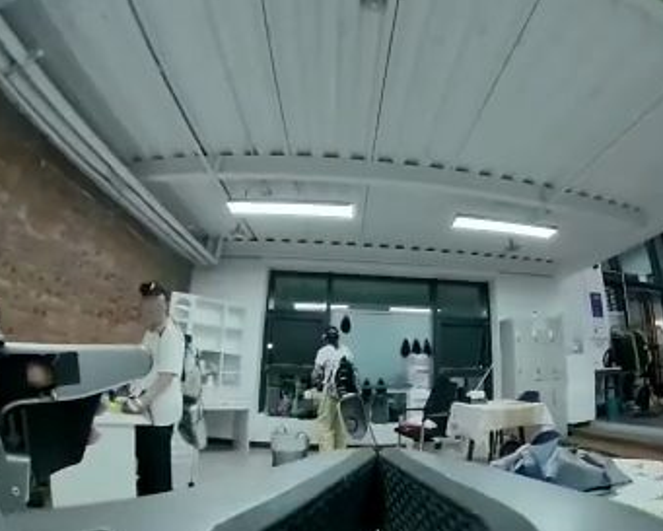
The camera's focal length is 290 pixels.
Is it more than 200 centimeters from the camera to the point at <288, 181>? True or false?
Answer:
true
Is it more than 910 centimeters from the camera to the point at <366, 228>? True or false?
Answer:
false
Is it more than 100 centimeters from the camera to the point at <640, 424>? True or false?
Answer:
true
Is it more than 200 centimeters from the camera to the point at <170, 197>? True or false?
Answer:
true
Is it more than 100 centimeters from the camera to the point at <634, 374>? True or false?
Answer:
true
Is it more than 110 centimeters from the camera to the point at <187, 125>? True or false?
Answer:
true
